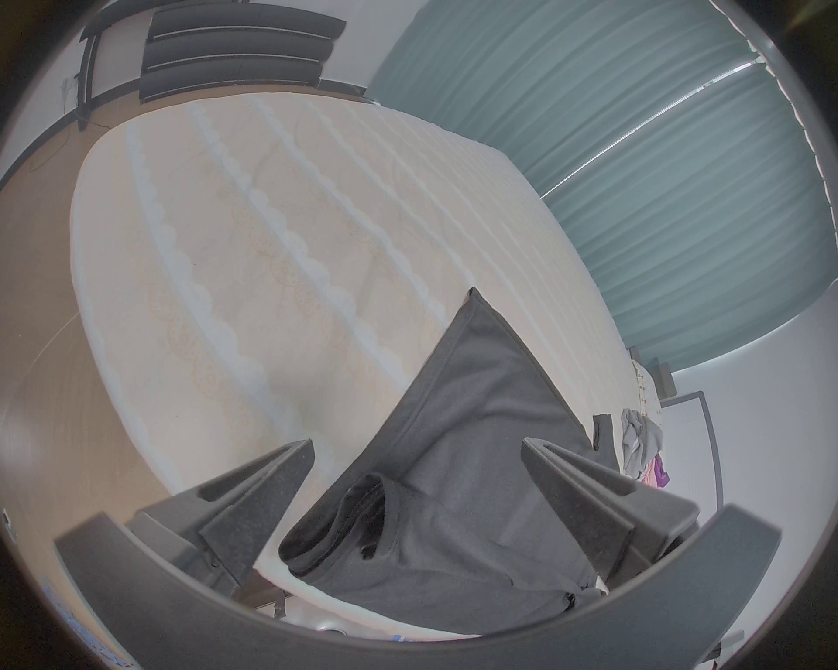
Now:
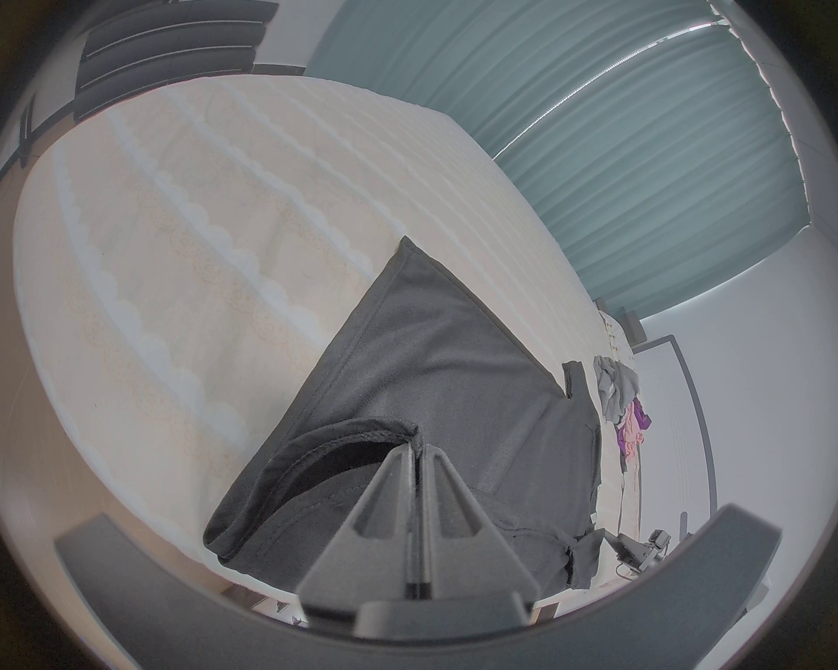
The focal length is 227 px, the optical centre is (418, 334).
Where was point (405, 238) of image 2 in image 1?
[473, 289]
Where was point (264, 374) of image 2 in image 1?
[353, 408]
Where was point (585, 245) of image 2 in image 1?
[624, 291]
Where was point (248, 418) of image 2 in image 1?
[336, 447]
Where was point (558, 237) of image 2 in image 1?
[598, 281]
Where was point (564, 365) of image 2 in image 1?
[595, 417]
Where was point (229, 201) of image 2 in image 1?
[325, 235]
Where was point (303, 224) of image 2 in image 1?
[391, 268]
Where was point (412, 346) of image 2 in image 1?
[474, 393]
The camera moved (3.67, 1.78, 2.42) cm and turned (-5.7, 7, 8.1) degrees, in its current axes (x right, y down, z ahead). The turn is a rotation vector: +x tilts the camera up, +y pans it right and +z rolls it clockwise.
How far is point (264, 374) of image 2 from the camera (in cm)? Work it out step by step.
Match in image 1: (353, 408)
Lens distortion: too large to triangulate
Estimated depth ≈ 11.6 cm
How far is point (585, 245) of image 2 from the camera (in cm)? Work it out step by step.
Match in image 1: (624, 291)
Lens distortion: too large to triangulate
Estimated depth ≈ 131.2 cm
